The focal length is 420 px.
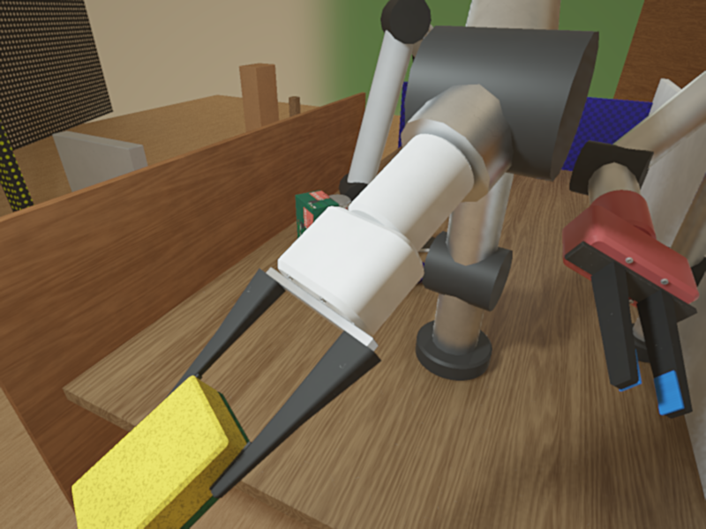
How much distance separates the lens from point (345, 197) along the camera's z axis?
3.447 feet

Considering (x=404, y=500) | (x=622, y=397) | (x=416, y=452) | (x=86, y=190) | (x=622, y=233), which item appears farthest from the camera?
(x=86, y=190)

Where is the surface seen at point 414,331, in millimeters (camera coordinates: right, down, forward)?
(117, 128, 800)

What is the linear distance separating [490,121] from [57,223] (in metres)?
0.819

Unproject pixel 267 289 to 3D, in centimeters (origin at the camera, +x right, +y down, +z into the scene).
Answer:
(-5.7, 1.7, 28.3)

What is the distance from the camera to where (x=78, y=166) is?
2044 millimetres

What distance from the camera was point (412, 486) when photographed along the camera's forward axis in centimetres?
54.0

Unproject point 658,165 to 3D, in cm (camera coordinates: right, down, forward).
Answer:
(84.3, -27.4, 116.1)

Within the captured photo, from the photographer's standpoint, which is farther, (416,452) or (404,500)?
(416,452)

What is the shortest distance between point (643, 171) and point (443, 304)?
32.8cm

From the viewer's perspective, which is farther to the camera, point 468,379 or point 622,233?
point 468,379

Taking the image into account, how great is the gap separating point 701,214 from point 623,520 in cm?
42.4

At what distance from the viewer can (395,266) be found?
0.791 feet

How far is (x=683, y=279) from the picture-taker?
33.5 cm

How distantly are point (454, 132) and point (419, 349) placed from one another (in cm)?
50.8

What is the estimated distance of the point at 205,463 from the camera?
211mm

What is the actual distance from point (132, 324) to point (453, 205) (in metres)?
0.946

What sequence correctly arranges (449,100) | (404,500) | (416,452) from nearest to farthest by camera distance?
(449,100), (404,500), (416,452)

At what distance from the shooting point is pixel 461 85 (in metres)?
0.282

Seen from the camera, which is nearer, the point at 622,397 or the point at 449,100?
the point at 449,100

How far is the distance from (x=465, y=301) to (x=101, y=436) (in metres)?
0.912

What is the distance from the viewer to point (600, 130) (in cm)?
153.7

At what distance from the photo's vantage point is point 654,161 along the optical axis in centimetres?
44.4
